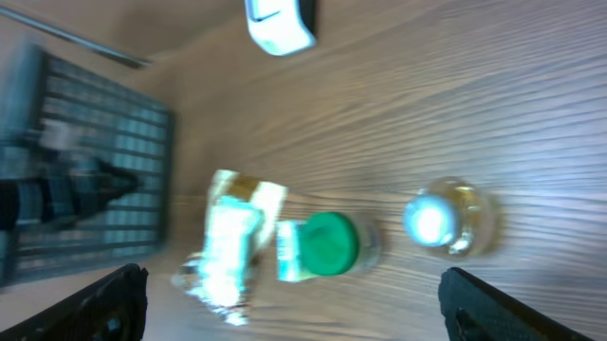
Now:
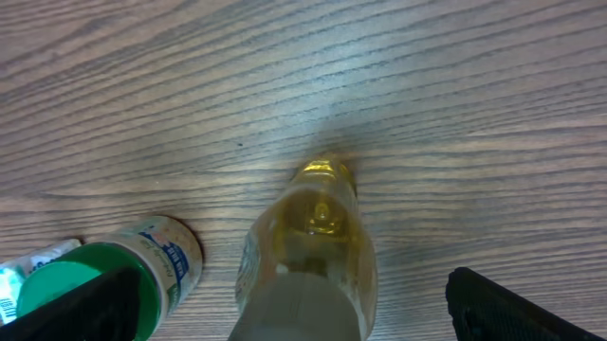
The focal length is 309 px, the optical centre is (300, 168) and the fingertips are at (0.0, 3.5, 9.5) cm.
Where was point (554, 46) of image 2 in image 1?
out of view
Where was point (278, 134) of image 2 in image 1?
[447, 173]
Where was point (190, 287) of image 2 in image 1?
[373, 260]
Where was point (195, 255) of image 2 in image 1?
[380, 241]
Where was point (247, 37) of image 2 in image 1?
[435, 114]
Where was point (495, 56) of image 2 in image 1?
out of view
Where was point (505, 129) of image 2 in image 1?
out of view
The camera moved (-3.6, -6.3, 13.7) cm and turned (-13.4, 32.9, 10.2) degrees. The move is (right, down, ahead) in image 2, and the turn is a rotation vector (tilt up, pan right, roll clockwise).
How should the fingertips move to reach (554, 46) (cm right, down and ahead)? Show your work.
Match in image 1: out of view, so can't triangulate
Estimated depth ≈ 18.8 cm
Right of the camera ≈ 15.7 cm
Down from the camera ≈ -7.5 cm
From the fingertips = (right, down, depth) - fingertips = (15.7, -7.5, 18.8) - (0.0, 3.5, 9.5) = (15.7, -11.0, 9.3) cm
Would closing now pinch that exact spot? no
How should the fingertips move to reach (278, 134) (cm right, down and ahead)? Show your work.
Match in image 1: (447, 173)
Lens distortion: small
With the camera's turn undone = (447, 173) rotated by (13.4, -32.9, -10.2) degrees = (253, 92)
Disparity in y = 92 - 134 = -42 px
Pixels from centre = 92 - 168 = -76 px
Depth = (focal length · move down - pixels from centre · move ahead) / disparity = (309 · (-6.3) - (-76) · 13.7) / (-42) = (-1946.7 - (-1041.2)) / (-42) = -905.5 / (-42) = 21.6 cm
Right of the camera = (x - centre x) · depth / focal length = (278 - 300) · 21.6 / 309 = -1.5 cm
Down from the camera = (y - centre y) · depth / focal length = (134 - 168) · 21.6 / 309 = -2.4 cm
From the fingertips = (right, down, depth) - fingertips = (-1.5, -2.4, 21.6) - (0.0, 3.5, 9.5) = (-1.5, -5.9, 12.1) cm
Would closing now pinch that exact spot? no
